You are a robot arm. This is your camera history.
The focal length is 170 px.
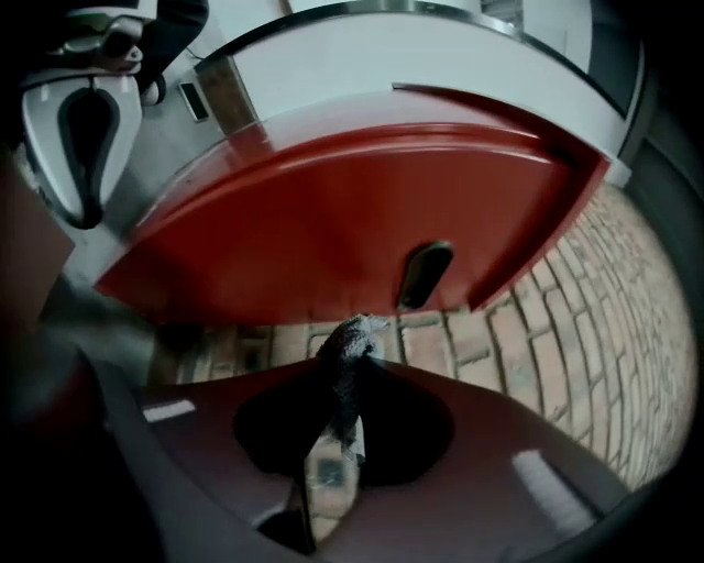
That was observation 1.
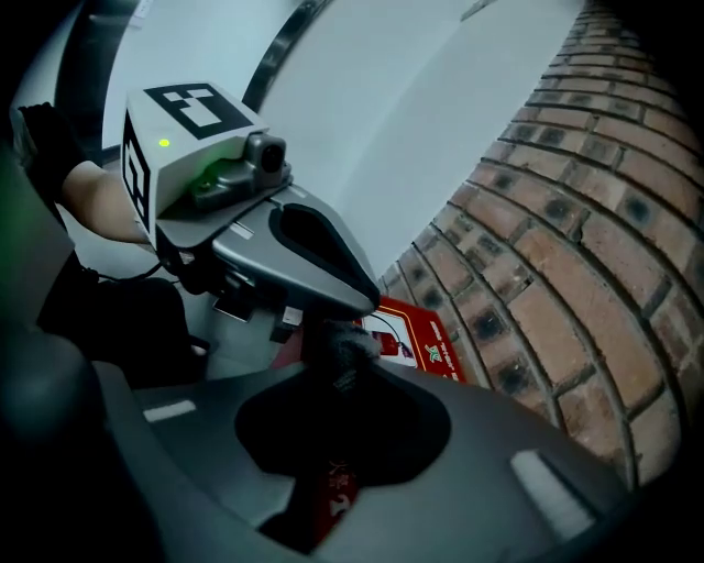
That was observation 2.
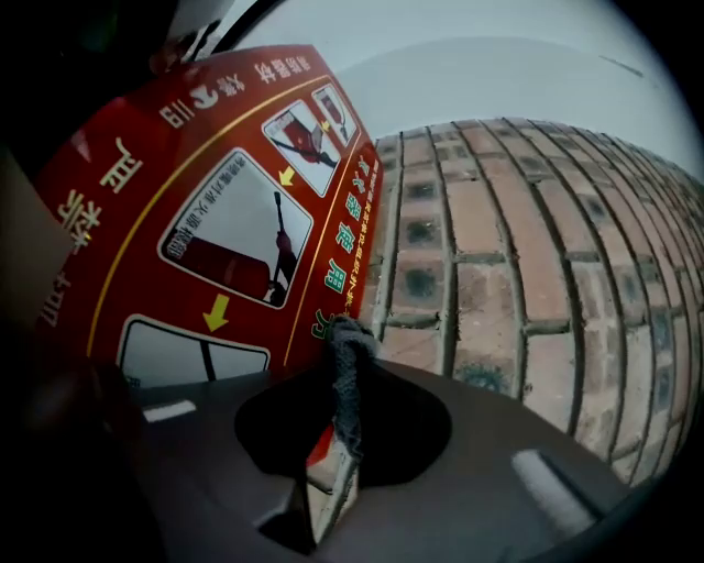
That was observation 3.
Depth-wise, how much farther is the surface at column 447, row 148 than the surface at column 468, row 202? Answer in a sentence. The surface at column 447, row 148 sits 0.056 m further back.
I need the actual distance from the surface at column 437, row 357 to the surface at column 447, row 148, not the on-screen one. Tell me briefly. Roughly 0.316 m in a straight line.
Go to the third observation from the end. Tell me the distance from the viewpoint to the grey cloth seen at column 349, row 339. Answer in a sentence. The depth is 0.101 m.
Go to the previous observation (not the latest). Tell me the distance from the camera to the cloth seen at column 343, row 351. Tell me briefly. About 0.103 m.
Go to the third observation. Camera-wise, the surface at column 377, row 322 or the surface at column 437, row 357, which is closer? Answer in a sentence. The surface at column 437, row 357 is closer to the camera.
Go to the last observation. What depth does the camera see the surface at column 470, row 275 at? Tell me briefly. About 0.134 m.
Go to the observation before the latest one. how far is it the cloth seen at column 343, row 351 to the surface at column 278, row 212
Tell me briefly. Roughly 0.099 m.
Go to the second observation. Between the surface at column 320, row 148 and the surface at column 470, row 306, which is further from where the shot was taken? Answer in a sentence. The surface at column 320, row 148 is the more distant one.
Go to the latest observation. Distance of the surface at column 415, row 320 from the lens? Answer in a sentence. It's roughly 0.141 m from the lens.
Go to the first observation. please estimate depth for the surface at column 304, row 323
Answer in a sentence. The camera is 0.217 m from the surface at column 304, row 323.
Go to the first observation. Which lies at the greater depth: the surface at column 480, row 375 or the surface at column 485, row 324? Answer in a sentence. The surface at column 485, row 324 sits farther back.
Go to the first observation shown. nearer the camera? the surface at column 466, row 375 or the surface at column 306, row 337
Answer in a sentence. The nearer one is the surface at column 466, row 375.
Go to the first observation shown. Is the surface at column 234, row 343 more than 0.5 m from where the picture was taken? No
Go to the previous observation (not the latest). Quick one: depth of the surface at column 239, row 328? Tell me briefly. 0.601 m, roughly.
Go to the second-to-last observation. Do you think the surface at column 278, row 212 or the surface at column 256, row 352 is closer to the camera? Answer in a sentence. The surface at column 278, row 212 sits closer.
